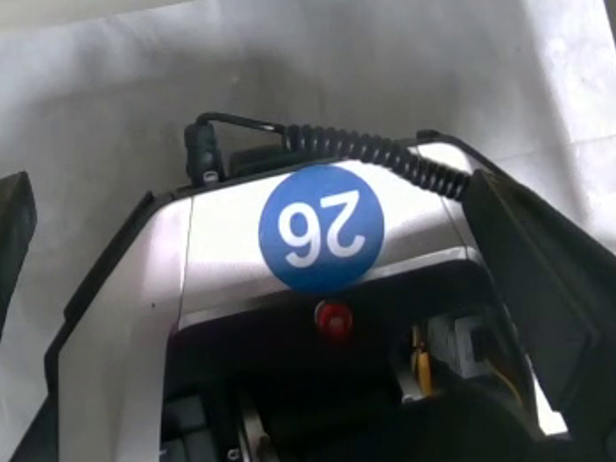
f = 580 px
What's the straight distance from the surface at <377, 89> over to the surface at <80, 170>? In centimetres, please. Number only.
35.5

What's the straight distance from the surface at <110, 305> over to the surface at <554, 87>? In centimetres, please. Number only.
60.8

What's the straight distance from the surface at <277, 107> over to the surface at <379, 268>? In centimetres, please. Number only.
27.3

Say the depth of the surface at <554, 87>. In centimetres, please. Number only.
75.8

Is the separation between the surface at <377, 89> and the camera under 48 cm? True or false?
False

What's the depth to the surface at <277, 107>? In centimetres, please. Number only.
65.9

